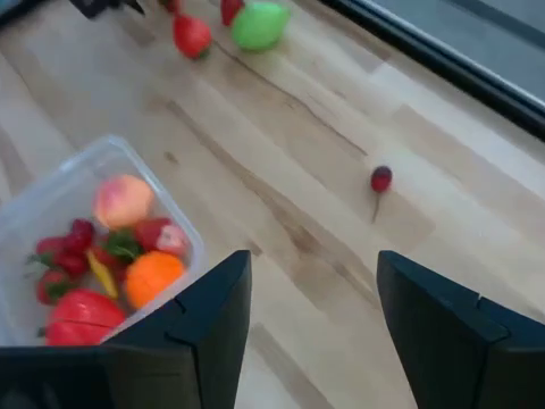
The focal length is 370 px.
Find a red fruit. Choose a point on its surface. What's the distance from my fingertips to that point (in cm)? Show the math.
Where the fingertips would meet: pixel (325, 266), depth ≈ 10.9 cm
Red fruit: pixel (193, 38), depth ≈ 43.2 cm
Ahead = object depth − fingertip depth = 43.2 − 10.9 = 32.3 cm
Right of the fingertips ≈ -12.3 cm
Down from the fingertips ≈ -21.2 cm
Straight-line distance = √(ahead² + right² + down²) = √(32.3² + (-12.3)² + (-21.2)²) = 40.5 cm
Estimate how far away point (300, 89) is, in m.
0.42
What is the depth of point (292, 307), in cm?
32.6
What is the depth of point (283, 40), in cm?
45.7
